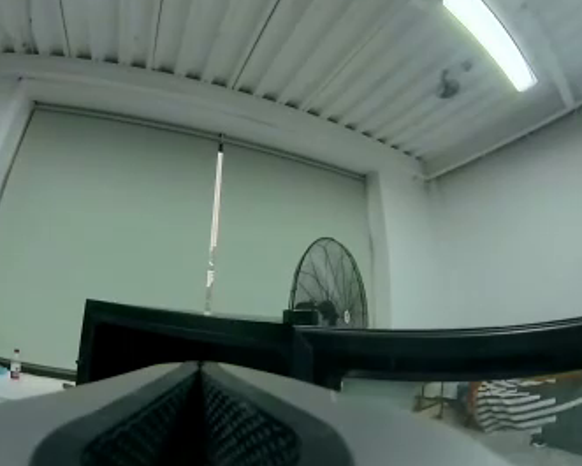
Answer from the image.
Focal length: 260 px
What depth would a depth sensor at the camera report for the point at x=189, y=192?
6.5 ft

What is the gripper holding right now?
Nothing that can be seen

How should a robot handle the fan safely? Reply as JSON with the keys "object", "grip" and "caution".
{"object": "fan", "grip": "hold it by its stand or base, not by the wire cage", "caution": "switch it off and let the blades stop before touching it"}

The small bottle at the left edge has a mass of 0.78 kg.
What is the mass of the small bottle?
0.78 kg

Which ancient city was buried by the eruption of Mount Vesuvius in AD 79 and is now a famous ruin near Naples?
Pompeii was buried by the eruption of Mount Vesuvius in AD 79.

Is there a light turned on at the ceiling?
Yes, a long ceiling light is glowing at the upper right.

